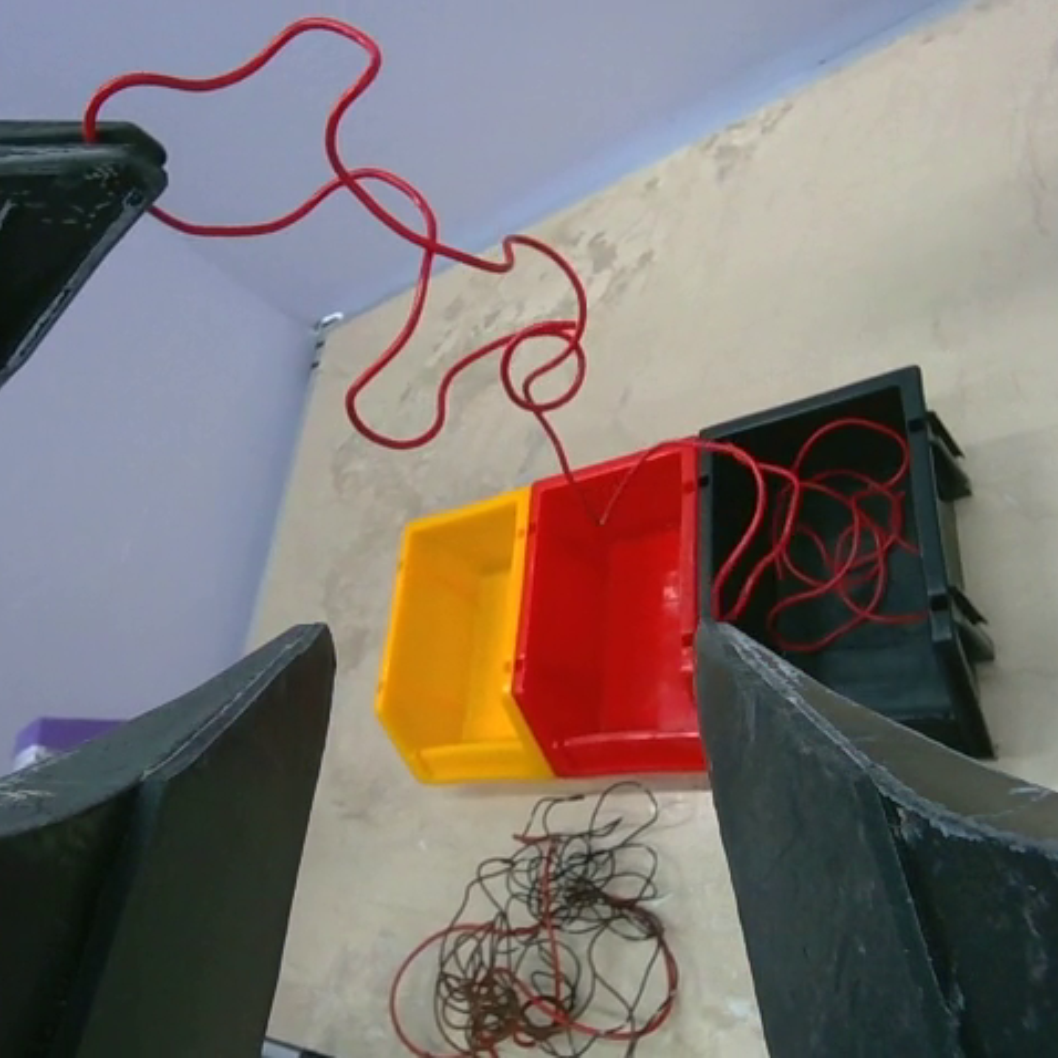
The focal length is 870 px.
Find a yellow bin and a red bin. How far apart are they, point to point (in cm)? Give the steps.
Yellow bin: at (445, 704), depth: about 62.0 cm
Red bin: at (603, 660), depth: about 56.7 cm
Difference in the image plane: about 11.3 cm
Depth difference = 62.0 - 56.7 = 5.3 cm
Distance = sqrt(difference in the image plane^2 + depth difference^2) = sqrt(11.3^2 + 5.3^2) = 12.5 cm
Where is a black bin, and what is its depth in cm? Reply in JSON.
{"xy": [908, 671], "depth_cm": 44.0}
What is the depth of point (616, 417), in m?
0.650
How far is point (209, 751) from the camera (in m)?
0.092
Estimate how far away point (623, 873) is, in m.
0.503
